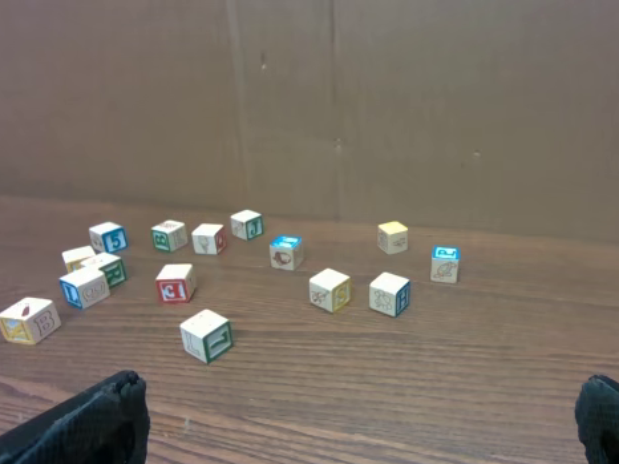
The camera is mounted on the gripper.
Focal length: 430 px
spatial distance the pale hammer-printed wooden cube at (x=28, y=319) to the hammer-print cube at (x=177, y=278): 12.7 cm.
